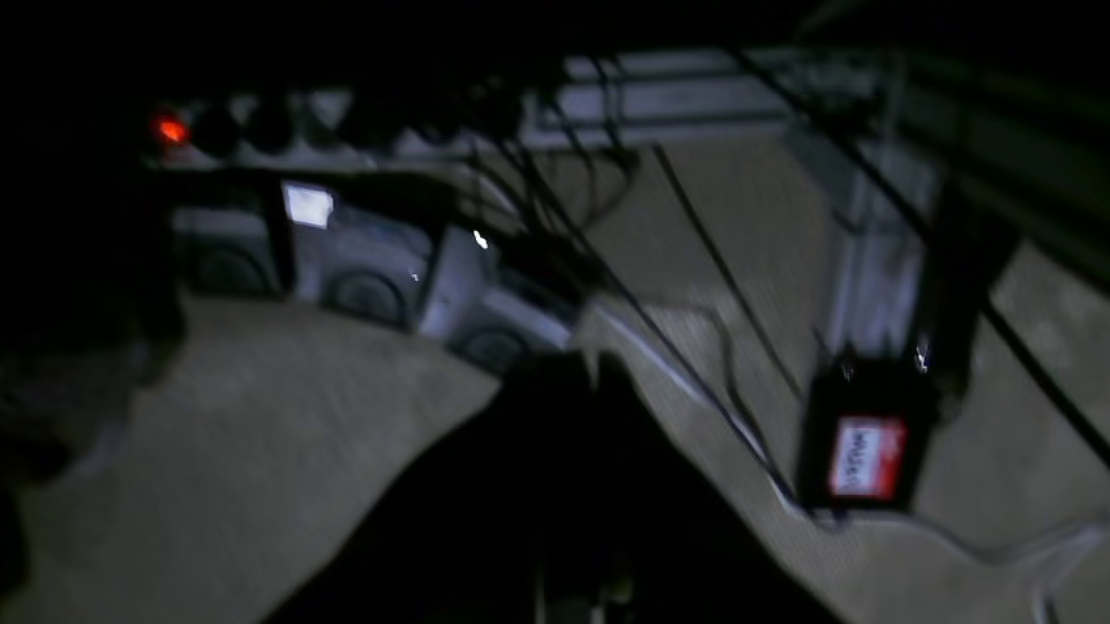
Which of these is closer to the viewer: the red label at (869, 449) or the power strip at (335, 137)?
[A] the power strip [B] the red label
A
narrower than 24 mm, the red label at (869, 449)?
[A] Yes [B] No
B
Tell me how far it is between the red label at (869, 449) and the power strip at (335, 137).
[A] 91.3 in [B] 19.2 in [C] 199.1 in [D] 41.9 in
B
